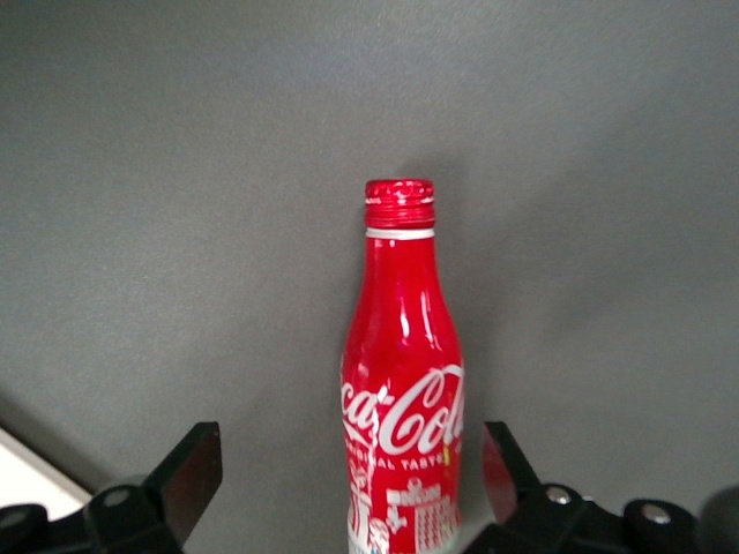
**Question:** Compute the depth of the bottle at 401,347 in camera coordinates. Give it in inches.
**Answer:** 6.0 in

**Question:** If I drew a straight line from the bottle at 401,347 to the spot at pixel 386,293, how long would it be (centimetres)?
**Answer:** 2.0 cm

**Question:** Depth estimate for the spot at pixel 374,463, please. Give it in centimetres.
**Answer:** 15.9 cm

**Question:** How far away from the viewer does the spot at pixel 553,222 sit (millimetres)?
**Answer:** 199 mm

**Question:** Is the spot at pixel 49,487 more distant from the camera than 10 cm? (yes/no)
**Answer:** yes

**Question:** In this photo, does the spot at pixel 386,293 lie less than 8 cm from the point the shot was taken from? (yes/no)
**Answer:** no

